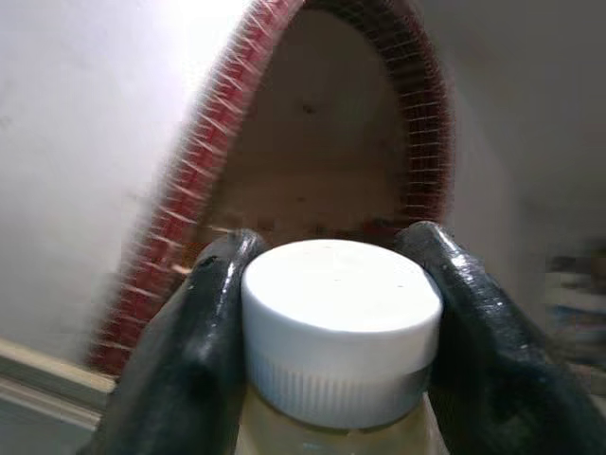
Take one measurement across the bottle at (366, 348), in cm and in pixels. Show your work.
True span ≈ 3.2 cm
Opposite edges: (245, 346), (436, 350)
Apparent span = √((436 - 245)² + (350 - 346)²) = 191 px
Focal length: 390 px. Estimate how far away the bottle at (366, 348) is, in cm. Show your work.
Distance from the camera = focal length × true span / apparent span = 390 × 3.2 / 191 = 6.5 cm
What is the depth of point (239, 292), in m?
0.072
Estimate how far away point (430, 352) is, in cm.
6.4
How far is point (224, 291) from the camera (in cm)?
6.9
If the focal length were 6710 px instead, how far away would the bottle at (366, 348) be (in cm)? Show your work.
Distance from the camera = focal length × true span / apparent span = 6710 × 3.2 / 191 = 112.4 cm
